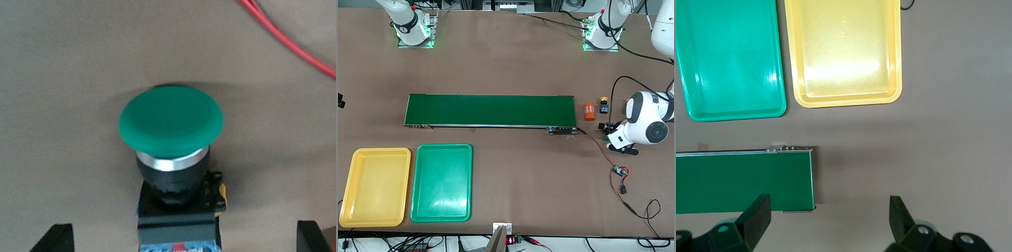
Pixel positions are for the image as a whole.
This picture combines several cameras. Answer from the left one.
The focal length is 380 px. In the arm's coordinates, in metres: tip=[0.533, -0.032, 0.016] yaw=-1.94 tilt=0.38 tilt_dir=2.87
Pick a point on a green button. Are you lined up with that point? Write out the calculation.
Green button: pixel (171, 171)
Going straight down, the gripper lands at: (187, 230)
Gap right in the image ~ -0.005 m
Gap up in the image ~ 0.039 m
Image right, in the arm's axes = (cos(yaw), sin(yaw)) = (cos(-1.94), sin(-1.94)) = (-0.361, -0.933)
Image up, in the arm's axes = (-sin(yaw), cos(yaw)) = (0.933, -0.361)
Move = gap right * image right + gap up * image up = -0.005 * (-0.361, -0.933) + 0.039 * (0.933, -0.361) = (0.038, -0.009) m
New position = tip + move = (0.533, -0.032) + (0.038, -0.009) = (0.571, -0.041) m
Distance to move = sqrt(0.038**2 + (-0.009)**2) = 0.039 m
Lined up (within 0.02 m)? 0.039 >= 0.02, so no
